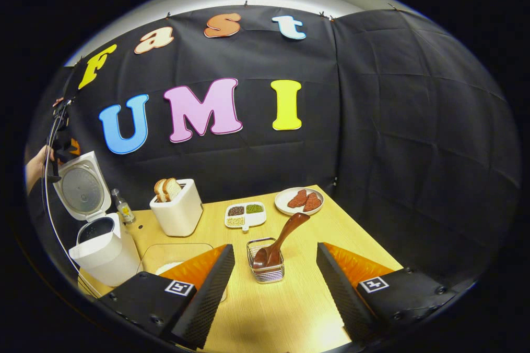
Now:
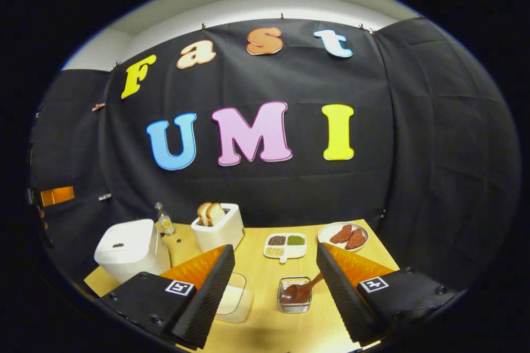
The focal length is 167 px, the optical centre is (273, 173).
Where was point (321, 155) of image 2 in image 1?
[270, 126]
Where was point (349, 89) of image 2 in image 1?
[298, 67]
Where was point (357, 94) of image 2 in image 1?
[306, 71]
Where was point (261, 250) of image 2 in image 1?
[223, 221]
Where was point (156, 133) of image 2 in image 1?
[108, 118]
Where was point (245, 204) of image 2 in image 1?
[200, 177]
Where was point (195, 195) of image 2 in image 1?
[149, 176]
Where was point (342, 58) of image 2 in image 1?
[295, 40]
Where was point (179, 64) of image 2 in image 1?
[137, 50]
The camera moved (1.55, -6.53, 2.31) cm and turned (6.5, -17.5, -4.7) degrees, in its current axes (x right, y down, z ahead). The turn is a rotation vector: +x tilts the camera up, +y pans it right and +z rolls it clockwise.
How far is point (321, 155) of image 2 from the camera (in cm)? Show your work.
In image 1: (270, 126)
Lens distortion: too large to triangulate
Estimated depth ~ 75.7 cm
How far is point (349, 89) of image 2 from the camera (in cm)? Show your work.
In image 1: (298, 67)
Lens distortion: too large to triangulate
Estimated depth ~ 67.3 cm
